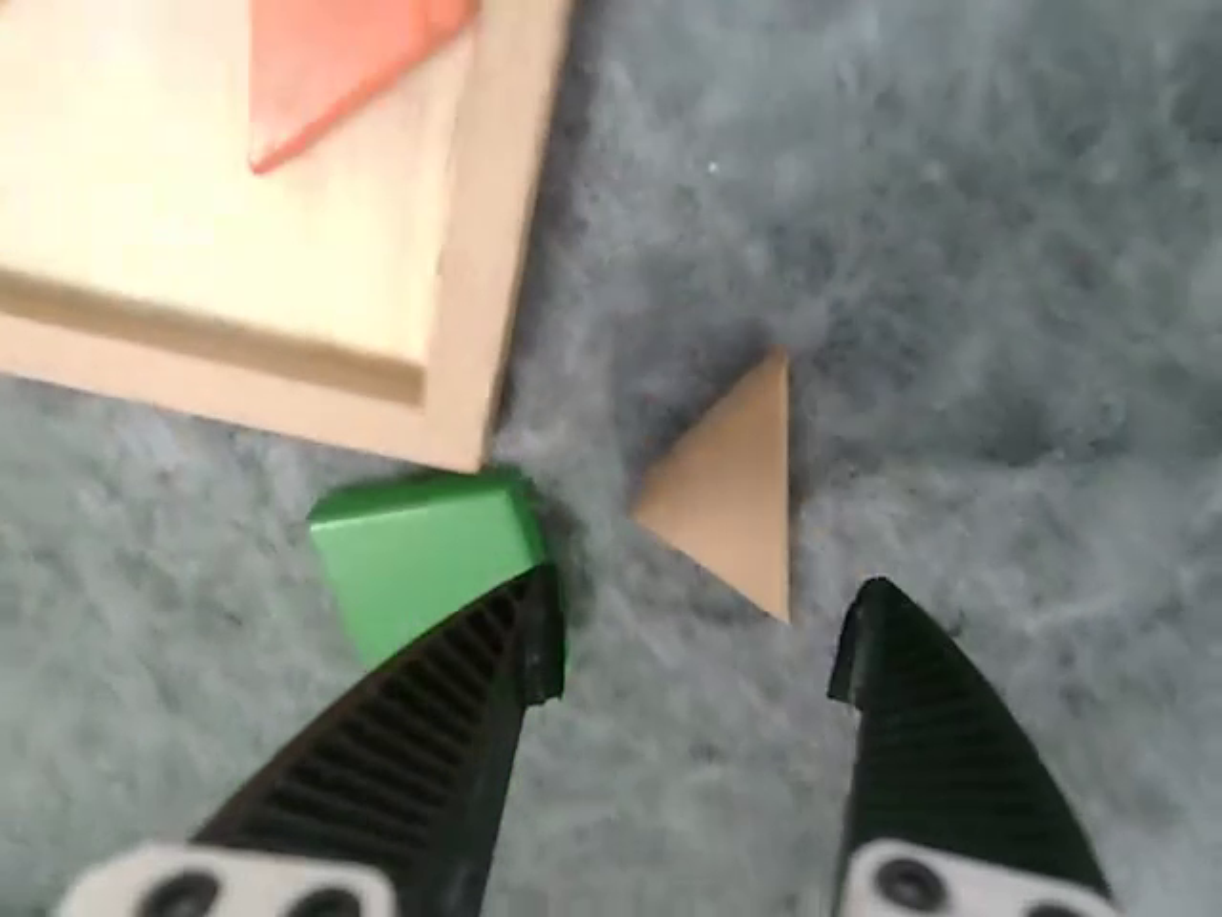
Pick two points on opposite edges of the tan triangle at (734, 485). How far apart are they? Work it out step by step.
Real size ≈ 2.2 cm
Edge pixels: (644, 485), (787, 485)
Size in the image = 787 - 644 = 143 px
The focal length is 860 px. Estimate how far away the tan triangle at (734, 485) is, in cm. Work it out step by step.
Depth = focal length * real size / size in the image = 860 * 2.2 / 143 = 13.2 cm
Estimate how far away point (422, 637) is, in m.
0.109
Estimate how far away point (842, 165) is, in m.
0.114
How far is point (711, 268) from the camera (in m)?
0.122
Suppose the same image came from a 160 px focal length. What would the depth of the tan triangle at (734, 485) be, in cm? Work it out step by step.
Depth = focal length * real size / size in the image = 160 * 2.2 / 143 = 2.5 cm
